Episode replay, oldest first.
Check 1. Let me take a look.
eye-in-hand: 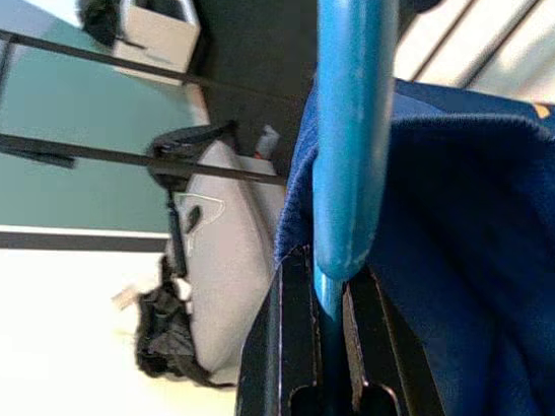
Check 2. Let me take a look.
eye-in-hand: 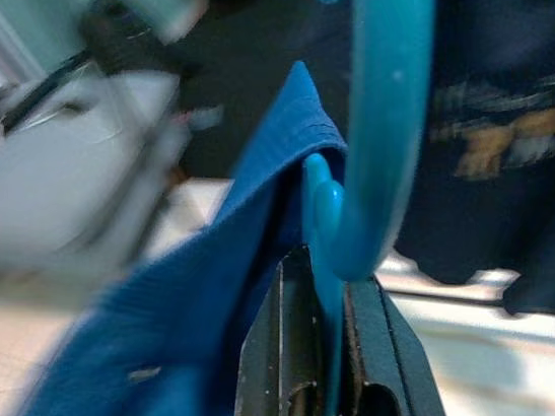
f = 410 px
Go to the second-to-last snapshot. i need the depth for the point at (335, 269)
Maybe 7.2 cm.
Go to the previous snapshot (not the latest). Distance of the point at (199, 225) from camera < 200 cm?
yes
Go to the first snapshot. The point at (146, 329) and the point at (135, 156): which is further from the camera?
I think the point at (146, 329).
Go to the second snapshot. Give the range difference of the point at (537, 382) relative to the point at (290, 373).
by 66.5 cm
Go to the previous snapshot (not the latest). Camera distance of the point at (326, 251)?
The depth is 7.1 cm.
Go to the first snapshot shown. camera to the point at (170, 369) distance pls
Close to 120.5 cm.
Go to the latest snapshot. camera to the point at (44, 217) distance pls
Approximately 81.2 cm.
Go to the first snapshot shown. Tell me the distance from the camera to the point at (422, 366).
7.0 cm.
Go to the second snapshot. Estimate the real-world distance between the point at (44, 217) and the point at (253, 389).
That's roughly 87.1 cm.
